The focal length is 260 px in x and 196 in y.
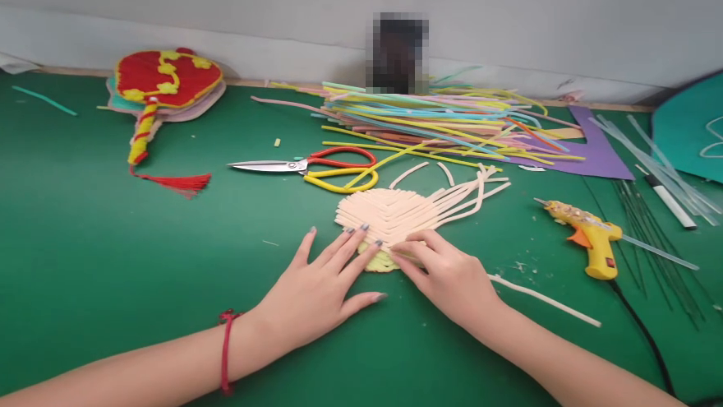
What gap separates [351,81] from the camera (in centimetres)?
46.7

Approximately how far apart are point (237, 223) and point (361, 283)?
6.88 inches

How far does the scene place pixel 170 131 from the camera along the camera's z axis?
39.3 centimetres

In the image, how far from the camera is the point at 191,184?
1.151 ft

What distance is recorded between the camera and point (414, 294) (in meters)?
0.314

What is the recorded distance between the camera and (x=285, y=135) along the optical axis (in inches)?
15.76

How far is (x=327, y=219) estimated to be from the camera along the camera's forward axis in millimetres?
341

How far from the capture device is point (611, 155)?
0.445m

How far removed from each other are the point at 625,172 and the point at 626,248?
0.186 m

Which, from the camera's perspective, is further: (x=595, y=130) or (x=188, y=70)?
(x=595, y=130)

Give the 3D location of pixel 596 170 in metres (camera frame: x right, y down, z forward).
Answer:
(0.409, -0.075, 0.421)

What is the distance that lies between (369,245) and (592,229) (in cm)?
31.1

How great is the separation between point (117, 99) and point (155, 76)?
0.069m

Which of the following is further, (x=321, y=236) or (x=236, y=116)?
(x=236, y=116)

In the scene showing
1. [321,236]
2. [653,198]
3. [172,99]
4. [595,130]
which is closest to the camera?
[321,236]

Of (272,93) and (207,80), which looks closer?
(207,80)

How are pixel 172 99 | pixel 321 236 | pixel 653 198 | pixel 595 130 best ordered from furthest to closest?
pixel 595 130
pixel 653 198
pixel 172 99
pixel 321 236

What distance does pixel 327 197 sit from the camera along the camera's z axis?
35.2 cm

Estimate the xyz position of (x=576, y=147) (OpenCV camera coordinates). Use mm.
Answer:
(401, -136, 446)

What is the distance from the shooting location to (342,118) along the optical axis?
394mm

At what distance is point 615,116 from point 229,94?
79.0cm

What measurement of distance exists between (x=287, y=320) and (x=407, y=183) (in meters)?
0.250

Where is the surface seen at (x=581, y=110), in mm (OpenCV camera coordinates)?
(479, -266, 505)
